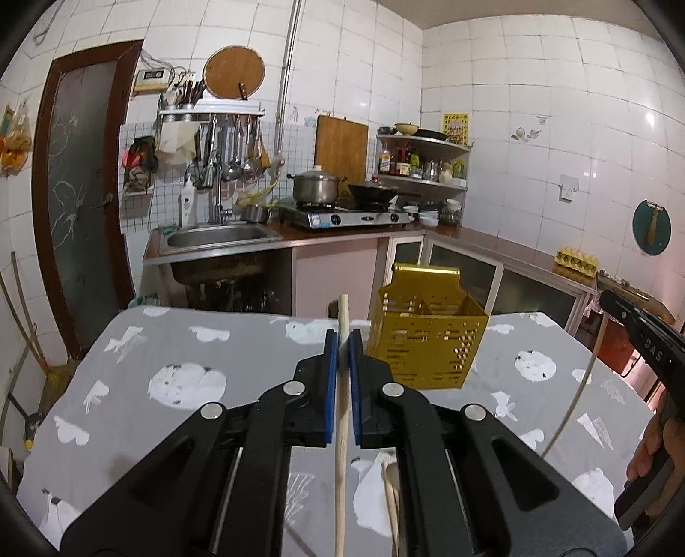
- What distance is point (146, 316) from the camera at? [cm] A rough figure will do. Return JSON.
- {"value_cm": 42}
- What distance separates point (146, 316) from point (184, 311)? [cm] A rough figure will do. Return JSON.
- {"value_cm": 9}
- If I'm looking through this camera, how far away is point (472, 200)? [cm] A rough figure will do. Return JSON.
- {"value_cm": 185}
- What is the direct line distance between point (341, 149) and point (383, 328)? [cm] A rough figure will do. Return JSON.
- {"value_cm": 165}
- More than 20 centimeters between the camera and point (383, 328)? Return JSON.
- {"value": true}
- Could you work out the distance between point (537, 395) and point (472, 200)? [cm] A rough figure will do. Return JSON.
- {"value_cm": 185}
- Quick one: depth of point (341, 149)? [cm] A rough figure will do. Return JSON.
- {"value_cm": 168}
